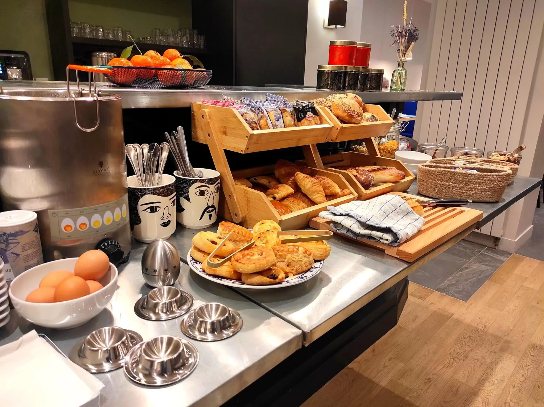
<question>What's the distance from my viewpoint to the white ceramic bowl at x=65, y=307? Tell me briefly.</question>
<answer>About 846 mm from the camera.</answer>
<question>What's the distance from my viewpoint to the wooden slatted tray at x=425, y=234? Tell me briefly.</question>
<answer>About 1256 mm from the camera.</answer>
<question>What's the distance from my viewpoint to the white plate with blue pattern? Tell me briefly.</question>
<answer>About 984 mm from the camera.</answer>
